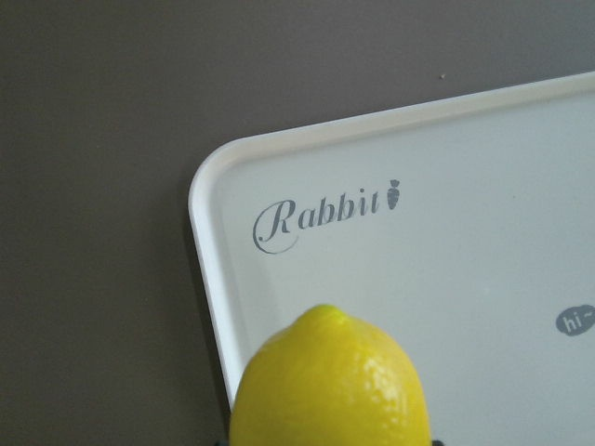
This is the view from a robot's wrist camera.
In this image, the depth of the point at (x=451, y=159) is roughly 254 mm.
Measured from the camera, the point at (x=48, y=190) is 224 mm away.
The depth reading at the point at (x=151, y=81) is 236 mm.
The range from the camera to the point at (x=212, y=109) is 239 mm.
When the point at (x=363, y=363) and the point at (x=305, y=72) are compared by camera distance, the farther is the point at (x=305, y=72).
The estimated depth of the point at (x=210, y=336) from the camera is 227 mm.
